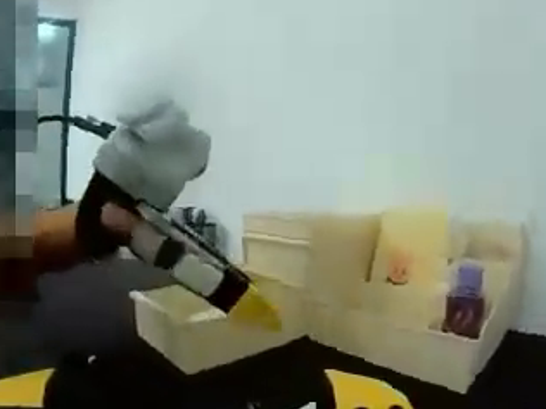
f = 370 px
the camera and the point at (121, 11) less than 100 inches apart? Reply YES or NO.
YES

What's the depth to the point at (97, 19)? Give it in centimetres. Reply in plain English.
The z-distance from the camera to the point at (97, 19) is 178.2 centimetres.

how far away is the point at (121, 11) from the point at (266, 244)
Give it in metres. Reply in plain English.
As the crow flies, the point at (266, 244) to the point at (121, 11) is 1.549 metres.

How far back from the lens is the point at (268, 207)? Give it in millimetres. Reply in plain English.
From the lens, the point at (268, 207) is about 788 millimetres away.

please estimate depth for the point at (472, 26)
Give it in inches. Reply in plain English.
The depth of the point at (472, 26) is 17.1 inches.

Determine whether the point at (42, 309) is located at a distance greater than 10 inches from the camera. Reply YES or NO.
YES

